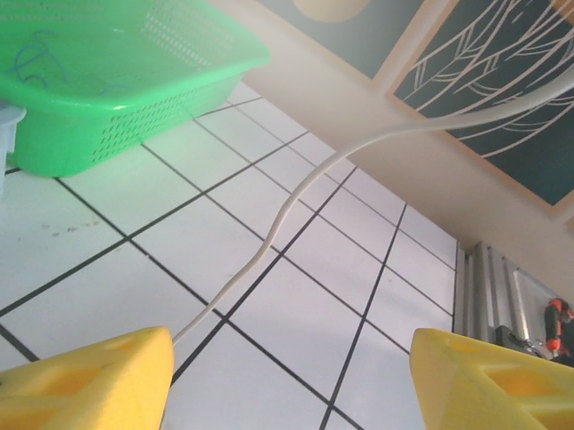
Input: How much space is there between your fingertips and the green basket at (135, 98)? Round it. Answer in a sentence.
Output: Measured at the fingertips, my distance to the green basket at (135, 98) is 0.22 meters.
